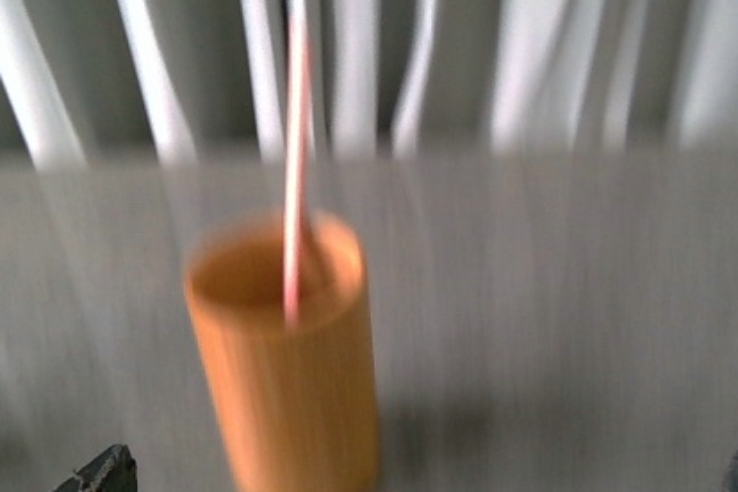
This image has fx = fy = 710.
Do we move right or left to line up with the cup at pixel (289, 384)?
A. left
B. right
A
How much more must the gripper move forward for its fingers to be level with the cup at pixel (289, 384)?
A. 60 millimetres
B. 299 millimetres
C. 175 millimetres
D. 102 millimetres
C
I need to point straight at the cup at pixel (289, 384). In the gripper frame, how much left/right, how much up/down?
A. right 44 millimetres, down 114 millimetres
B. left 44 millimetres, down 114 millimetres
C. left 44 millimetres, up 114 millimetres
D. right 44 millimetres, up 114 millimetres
B
